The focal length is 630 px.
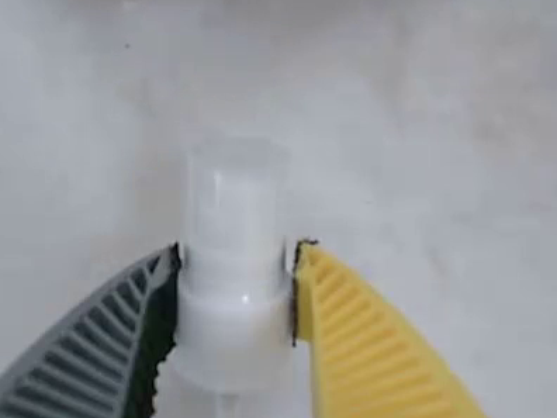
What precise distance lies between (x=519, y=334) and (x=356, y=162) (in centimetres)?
5.1

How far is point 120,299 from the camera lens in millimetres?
110

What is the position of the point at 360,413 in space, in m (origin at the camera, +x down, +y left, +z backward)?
(0.028, -0.011, -0.091)

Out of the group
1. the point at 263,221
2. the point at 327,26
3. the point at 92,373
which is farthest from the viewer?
the point at 327,26

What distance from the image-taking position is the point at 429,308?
0.147 meters

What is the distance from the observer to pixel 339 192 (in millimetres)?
151

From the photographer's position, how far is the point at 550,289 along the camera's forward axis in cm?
14.1

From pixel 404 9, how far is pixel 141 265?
0.083 metres

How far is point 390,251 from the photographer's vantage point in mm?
149

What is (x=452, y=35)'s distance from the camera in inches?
5.67

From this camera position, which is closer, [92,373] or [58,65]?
[92,373]

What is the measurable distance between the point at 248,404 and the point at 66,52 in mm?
103

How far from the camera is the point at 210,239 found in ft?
0.389

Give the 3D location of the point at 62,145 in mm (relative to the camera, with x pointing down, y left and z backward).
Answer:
(-17, 58, -168)

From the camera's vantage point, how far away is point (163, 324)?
0.380 ft

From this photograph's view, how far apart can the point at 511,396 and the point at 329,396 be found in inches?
2.63

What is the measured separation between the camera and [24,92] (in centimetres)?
17.0

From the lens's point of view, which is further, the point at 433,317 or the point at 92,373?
the point at 433,317

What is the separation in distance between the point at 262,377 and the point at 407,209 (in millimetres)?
52

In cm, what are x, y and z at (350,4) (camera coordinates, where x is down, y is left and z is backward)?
(-4.8, -1.7, -14.9)

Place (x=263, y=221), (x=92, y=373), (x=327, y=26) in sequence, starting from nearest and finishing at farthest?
1. (x=92, y=373)
2. (x=263, y=221)
3. (x=327, y=26)

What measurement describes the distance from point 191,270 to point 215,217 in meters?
0.012
